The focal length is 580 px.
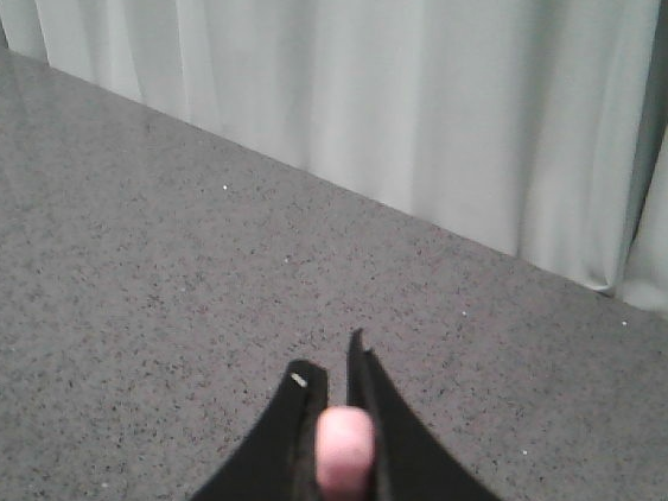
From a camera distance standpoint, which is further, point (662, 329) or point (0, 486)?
point (662, 329)

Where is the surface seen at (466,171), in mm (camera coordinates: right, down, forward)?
(125, -74, 550)

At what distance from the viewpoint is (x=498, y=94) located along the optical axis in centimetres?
49.1

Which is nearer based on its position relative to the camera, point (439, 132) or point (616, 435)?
point (616, 435)

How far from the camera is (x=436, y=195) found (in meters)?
0.587

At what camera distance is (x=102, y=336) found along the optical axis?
1.479 feet

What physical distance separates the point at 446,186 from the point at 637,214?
167 mm

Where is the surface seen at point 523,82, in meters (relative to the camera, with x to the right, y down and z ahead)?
(0.154, -0.136, 0.478)

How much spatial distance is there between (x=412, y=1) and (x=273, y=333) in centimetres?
30.1

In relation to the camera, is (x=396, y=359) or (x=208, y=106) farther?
(x=208, y=106)

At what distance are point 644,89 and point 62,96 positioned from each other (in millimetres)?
693

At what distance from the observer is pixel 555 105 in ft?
1.574

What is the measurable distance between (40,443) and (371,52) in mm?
419

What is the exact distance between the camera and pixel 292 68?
0.607m

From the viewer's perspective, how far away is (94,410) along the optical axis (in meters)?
0.398

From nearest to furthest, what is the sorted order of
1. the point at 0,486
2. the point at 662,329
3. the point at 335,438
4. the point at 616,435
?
1. the point at 335,438
2. the point at 0,486
3. the point at 616,435
4. the point at 662,329

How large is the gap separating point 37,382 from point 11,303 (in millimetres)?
93

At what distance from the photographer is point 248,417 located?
0.402 meters

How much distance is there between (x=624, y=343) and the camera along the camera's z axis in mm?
486

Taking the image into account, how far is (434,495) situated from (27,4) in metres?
0.958

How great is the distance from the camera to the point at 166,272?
1.690 ft

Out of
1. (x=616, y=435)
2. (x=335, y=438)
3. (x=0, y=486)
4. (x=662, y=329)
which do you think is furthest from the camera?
(x=662, y=329)

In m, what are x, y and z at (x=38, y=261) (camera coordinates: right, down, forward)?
(-0.260, 0.010, 0.513)
